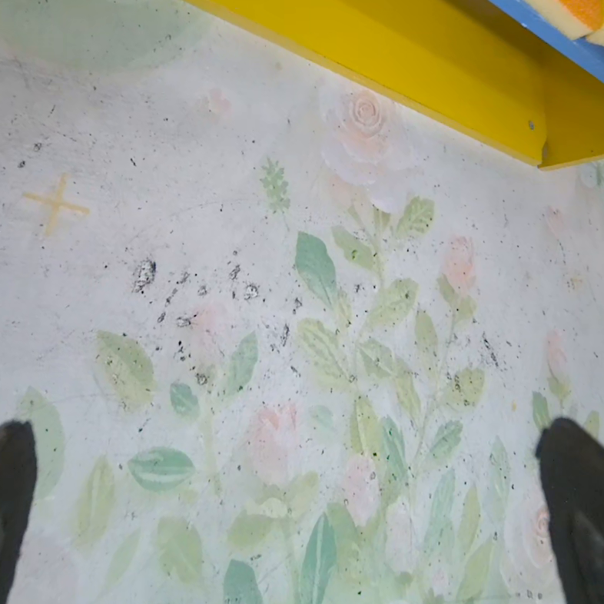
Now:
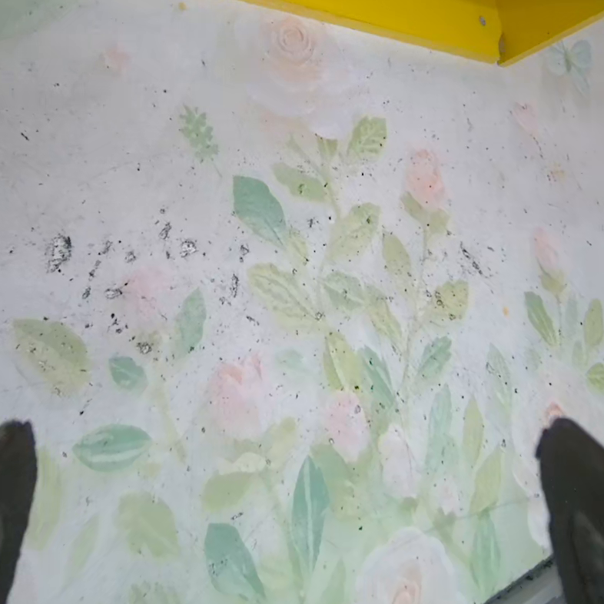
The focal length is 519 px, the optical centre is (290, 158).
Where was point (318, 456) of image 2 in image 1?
[333, 514]
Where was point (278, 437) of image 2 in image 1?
[301, 488]
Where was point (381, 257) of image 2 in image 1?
[413, 332]
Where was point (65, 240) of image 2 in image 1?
[151, 265]
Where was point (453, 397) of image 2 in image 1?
[457, 481]
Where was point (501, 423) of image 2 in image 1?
[495, 516]
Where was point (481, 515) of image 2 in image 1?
[466, 603]
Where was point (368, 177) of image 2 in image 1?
[412, 254]
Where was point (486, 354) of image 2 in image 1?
[492, 445]
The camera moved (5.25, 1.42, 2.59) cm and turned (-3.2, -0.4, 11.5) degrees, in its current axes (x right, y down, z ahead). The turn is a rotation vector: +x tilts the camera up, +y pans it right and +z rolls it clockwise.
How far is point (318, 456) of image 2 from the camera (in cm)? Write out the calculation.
Same point in image 1: (333, 514)
Lens distortion: small, but non-square pixels can throw off triangulation
Estimated depth ≈ 31.4 cm
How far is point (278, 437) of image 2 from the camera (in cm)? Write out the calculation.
Same point in image 1: (301, 488)
Lens distortion: small, but non-square pixels can throw off triangulation
Estimated depth ≈ 30.4 cm
